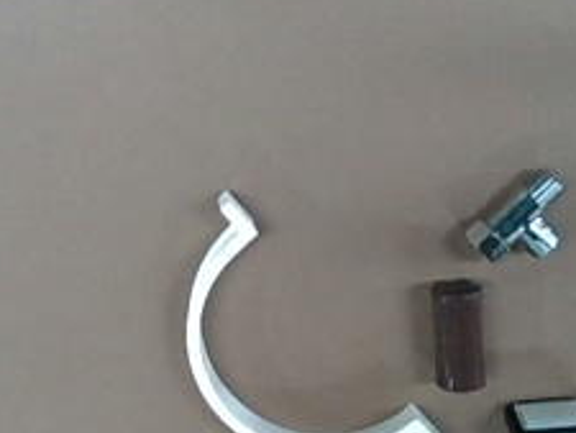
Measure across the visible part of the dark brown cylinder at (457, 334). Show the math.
Actual size ≈ 6.5 cm
Edges: (456, 280), (460, 390)
Size in the image = √((460 − 456)² + (390 − 280)²) = 110 px
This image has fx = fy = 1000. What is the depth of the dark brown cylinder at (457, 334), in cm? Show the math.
Depth = focal length × actual size ÷ size in the image = 1000 × 6.5 ÷ 110 = 59.1 cm
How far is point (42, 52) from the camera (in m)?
0.56
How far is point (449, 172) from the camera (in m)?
0.57
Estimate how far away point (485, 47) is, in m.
0.56
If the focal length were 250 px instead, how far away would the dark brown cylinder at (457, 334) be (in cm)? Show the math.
Depth = focal length × actual size ÷ size in the image = 250 × 6.5 ÷ 110 = 14.8 cm
